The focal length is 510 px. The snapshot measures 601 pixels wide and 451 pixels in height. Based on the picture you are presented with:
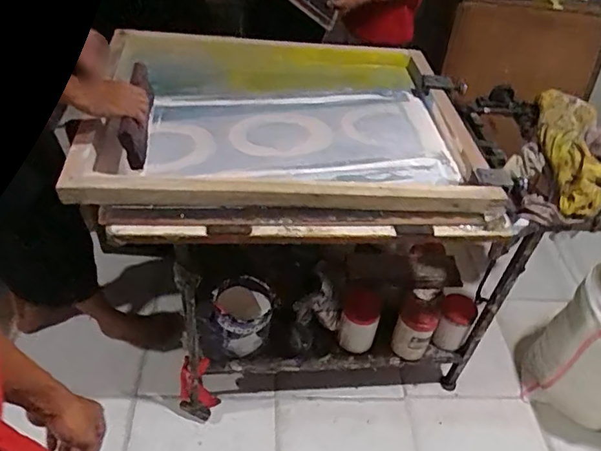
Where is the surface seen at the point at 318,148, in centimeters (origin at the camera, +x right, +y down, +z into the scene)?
(4.3, -17.8, 119.0)

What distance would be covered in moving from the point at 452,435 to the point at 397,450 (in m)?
0.18

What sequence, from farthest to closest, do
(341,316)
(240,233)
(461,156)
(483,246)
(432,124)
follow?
(483,246) > (341,316) > (432,124) > (461,156) > (240,233)

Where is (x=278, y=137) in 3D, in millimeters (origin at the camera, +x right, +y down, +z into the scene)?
(-53, -208, 1212)

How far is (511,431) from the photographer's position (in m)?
1.56

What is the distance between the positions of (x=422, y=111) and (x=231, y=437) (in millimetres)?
1046

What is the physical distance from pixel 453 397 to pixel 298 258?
0.66m

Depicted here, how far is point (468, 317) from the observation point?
4.711ft

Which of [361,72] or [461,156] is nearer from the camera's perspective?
[461,156]

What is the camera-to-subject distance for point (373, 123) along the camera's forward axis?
1.30m

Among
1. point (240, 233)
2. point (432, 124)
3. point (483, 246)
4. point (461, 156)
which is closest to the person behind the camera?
point (240, 233)

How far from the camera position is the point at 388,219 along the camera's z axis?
41.31 inches

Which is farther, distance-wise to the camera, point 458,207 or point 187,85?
point 187,85

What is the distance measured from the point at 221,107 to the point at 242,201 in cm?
36.2

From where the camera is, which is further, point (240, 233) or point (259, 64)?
point (259, 64)

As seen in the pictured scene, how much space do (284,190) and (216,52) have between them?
685 mm

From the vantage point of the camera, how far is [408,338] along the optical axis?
4.680 ft

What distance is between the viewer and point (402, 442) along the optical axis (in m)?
1.51

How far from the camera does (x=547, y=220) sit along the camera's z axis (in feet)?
3.71

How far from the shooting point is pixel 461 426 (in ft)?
5.10

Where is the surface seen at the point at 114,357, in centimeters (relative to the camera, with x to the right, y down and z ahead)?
(-64.2, 45.7, 176.5)

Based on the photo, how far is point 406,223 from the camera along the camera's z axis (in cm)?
105.0

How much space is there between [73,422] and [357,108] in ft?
3.31
